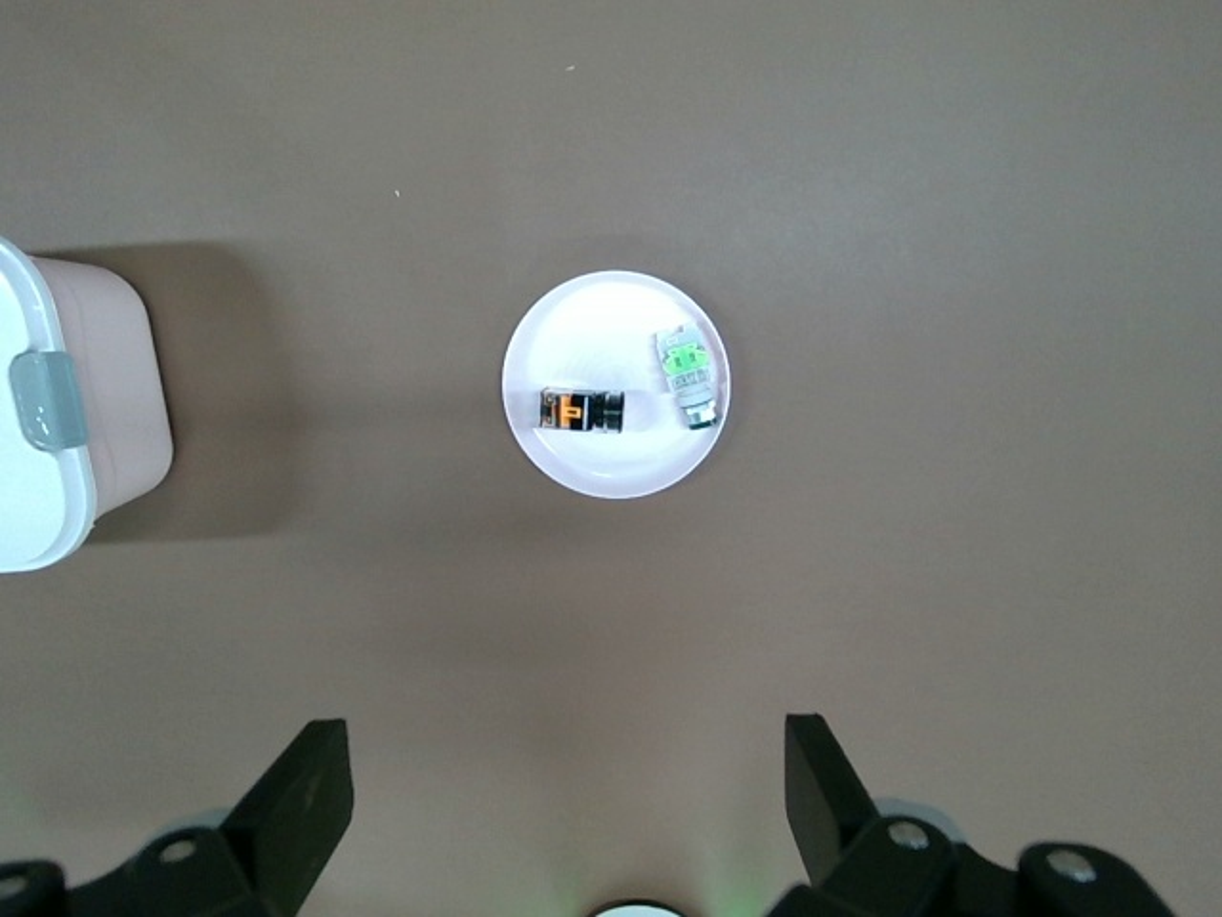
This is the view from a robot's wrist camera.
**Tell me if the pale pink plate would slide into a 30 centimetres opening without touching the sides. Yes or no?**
Yes

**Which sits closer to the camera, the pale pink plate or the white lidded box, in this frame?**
Measured from the camera, the closer of the pale pink plate and the white lidded box is the white lidded box.

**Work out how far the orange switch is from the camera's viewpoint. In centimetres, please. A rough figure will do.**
Seen from the camera, the orange switch lies at a depth of 58 centimetres.

